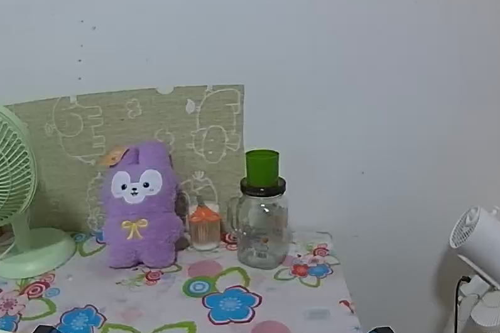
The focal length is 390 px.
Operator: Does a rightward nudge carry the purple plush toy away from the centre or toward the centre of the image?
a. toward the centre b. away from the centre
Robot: a
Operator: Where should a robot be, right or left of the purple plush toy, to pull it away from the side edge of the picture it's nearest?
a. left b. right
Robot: b
